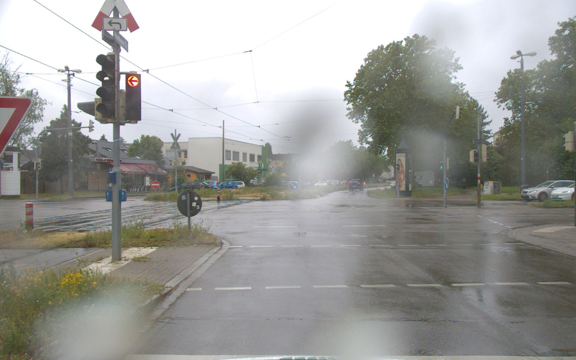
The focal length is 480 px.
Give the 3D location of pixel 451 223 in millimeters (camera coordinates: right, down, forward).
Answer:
(5508, 1511, 16752)

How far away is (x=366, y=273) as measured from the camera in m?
7.75

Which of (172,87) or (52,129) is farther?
(52,129)

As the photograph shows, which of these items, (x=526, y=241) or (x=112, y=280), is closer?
(x=112, y=280)

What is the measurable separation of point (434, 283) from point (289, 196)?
28.2m

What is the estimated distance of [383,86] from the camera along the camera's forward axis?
5211 centimetres

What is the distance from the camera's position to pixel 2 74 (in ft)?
154

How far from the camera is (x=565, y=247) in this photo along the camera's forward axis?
36.2ft

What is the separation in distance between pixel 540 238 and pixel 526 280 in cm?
588

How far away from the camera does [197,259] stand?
29.8 feet

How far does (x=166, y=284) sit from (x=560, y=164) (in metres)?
59.9

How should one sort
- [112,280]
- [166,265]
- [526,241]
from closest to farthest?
1. [112,280]
2. [166,265]
3. [526,241]

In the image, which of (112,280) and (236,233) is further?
(236,233)

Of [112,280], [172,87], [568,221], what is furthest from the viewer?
[568,221]

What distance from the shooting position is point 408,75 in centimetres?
4970

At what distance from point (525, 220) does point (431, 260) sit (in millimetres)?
10181

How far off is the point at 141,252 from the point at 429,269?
554 centimetres

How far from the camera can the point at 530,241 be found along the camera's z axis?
12.1 metres

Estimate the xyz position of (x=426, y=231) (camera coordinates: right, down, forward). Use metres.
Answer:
(3.95, 1.54, 14.34)

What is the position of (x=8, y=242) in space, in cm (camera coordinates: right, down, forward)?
(-671, 148, 1145)

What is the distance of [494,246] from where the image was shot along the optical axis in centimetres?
1105

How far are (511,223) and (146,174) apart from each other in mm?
58114

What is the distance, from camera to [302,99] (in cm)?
3583
